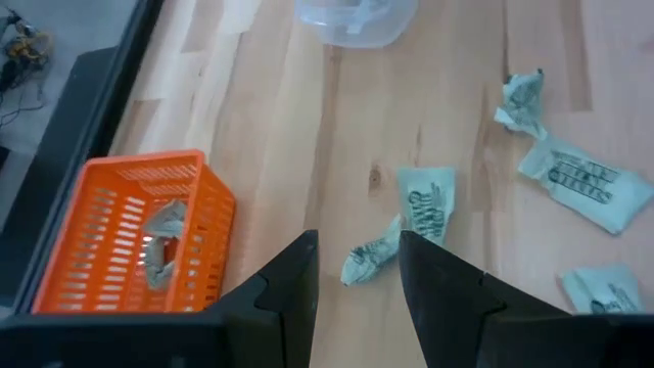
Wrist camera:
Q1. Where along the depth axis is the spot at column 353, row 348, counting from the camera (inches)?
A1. It's about 7.6 in away.

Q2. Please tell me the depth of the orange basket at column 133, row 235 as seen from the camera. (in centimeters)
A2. 26.8 cm from the camera.

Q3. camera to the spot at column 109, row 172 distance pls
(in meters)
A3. That's 0.247 m.

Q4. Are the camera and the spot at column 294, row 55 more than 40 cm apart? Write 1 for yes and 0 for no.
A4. 0

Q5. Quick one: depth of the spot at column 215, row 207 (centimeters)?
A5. Approximately 22.6 cm.

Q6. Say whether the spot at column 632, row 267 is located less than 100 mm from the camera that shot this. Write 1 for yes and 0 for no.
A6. 0

